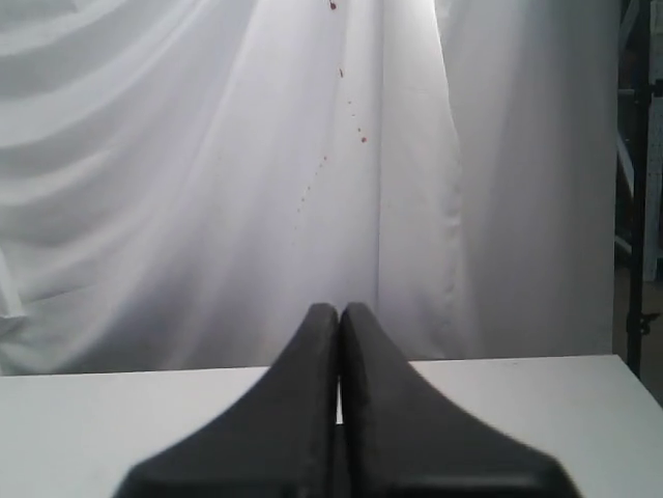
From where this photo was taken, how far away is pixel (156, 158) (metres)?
0.938
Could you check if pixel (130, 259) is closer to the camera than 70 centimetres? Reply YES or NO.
NO
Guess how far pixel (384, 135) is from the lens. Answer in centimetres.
86.9
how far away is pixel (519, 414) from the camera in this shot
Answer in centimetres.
63.0
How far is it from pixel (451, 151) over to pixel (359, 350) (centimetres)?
79.6
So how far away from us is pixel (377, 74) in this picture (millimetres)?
852
